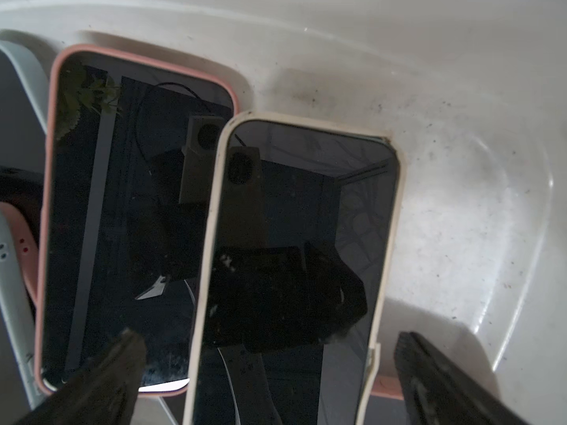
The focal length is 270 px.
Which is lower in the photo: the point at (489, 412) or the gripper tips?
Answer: The point at (489, 412).
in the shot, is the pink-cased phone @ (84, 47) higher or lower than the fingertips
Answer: Higher.
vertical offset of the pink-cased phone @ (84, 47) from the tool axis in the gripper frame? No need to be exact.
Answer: Up by 9cm.
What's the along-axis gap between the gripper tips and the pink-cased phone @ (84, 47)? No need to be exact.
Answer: 5cm.
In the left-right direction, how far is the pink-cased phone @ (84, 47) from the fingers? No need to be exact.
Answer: Left by 7cm.
